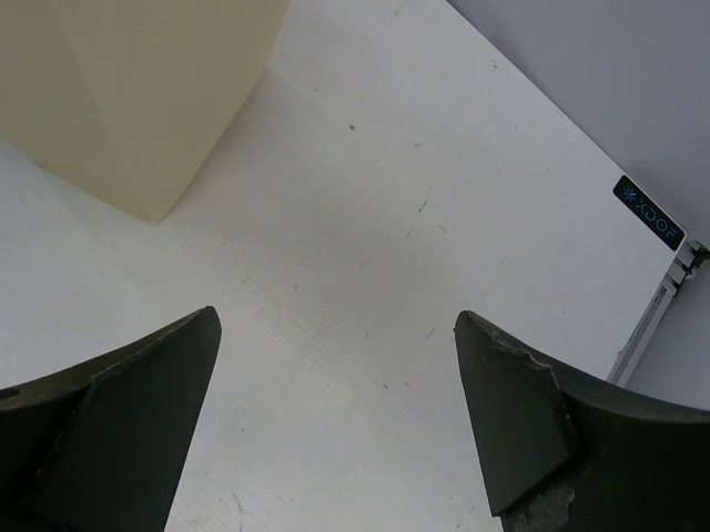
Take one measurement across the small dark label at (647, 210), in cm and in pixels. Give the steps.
Real size ≈ 11.0 cm
Opposite edges: (618, 183), (680, 242)
Apparent size = sqrt((680 - 618)^2 + (242 - 183)^2) = 86 px
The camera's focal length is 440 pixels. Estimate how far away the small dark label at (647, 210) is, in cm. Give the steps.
Depth = focal length * real size / apparent size = 440 * 11.0 / 86 = 56.3 cm
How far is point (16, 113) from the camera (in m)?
0.266
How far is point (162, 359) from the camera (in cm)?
10.5
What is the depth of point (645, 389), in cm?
48.0
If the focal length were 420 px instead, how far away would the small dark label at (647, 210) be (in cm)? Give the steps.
Depth = focal length * real size / apparent size = 420 * 11.0 / 86 = 53.7 cm
